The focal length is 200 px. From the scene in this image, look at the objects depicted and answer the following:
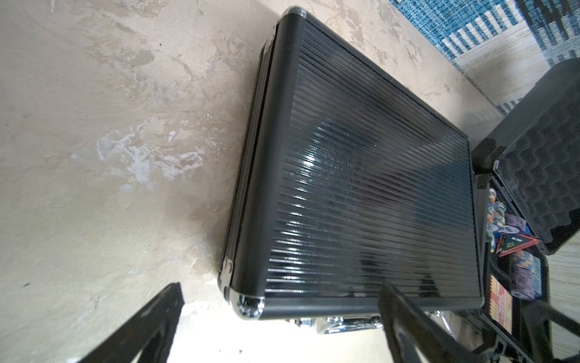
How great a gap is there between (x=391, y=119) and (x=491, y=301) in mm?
368

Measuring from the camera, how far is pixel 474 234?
0.818 ft

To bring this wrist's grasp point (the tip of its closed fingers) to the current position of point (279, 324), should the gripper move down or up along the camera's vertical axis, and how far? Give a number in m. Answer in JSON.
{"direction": "down", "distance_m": 0.071}

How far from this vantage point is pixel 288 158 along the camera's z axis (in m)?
0.14

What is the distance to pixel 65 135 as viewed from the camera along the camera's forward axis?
12.9cm

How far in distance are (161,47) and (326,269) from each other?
203 mm

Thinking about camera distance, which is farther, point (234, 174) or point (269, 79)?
point (234, 174)

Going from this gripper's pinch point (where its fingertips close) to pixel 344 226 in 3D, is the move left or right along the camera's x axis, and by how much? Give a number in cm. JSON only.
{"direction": "right", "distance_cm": 4.8}

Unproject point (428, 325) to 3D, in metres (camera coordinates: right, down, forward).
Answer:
(0.051, 0.048, 0.070)

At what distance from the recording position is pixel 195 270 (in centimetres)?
15.3

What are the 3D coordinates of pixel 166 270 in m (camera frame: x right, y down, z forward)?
(-0.081, 0.062, 0.144)

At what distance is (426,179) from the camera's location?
0.22 metres

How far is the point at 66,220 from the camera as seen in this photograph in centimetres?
12.4

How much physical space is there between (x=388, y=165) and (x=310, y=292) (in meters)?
0.13

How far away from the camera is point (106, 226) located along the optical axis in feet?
0.43

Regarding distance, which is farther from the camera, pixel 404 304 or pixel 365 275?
pixel 365 275

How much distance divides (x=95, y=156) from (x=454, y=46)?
0.65m

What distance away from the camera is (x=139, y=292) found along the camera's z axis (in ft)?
0.44

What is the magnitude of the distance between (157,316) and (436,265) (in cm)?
23.9

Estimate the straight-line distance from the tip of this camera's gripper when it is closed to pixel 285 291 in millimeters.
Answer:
27

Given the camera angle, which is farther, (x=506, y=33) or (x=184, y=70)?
(x=506, y=33)

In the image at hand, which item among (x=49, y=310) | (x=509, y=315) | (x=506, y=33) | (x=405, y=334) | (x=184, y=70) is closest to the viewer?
(x=405, y=334)

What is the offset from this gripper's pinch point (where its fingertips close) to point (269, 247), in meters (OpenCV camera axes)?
(-0.006, -0.011, 0.024)

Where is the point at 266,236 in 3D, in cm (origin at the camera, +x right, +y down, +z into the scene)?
(-0.8, 3.3, 12.0)

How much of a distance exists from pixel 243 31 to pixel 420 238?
0.26 meters

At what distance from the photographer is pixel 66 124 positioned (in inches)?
5.13

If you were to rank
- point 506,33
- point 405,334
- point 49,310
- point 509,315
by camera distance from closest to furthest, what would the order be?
point 405,334, point 49,310, point 509,315, point 506,33
